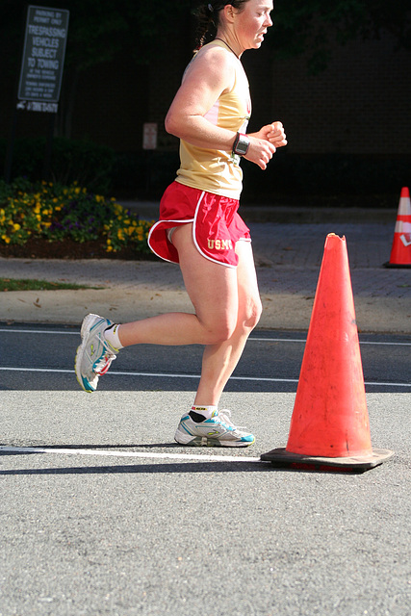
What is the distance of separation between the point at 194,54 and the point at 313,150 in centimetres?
2277

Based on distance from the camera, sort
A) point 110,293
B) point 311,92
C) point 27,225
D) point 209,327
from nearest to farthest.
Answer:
point 209,327 < point 110,293 < point 27,225 < point 311,92

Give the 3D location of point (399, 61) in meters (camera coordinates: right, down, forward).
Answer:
(5.28, -6.70, 25.91)

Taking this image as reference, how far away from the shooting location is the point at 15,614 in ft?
9.11

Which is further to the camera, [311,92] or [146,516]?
[311,92]

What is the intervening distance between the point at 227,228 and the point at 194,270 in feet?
0.84

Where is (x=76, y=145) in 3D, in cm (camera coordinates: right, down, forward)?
(-242, -304, 1788)

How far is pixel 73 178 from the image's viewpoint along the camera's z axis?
1788 centimetres

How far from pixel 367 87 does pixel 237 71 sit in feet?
74.6

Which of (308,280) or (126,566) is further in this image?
(308,280)

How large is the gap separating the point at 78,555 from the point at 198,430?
4.97 feet

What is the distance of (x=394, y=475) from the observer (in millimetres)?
4254

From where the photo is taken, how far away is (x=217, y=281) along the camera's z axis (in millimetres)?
4391

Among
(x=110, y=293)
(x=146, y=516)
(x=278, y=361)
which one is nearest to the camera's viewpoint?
(x=146, y=516)

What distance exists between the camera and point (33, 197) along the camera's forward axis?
14336 mm

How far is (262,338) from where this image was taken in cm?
856

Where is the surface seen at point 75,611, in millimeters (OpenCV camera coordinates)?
(-380, 888, 2791)

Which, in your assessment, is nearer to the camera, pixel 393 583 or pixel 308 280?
pixel 393 583

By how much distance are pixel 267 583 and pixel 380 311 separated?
690 centimetres

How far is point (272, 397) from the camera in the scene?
611 centimetres

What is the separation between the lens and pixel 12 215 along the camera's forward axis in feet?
45.5

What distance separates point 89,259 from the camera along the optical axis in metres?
13.4

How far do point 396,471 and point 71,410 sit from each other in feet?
6.90
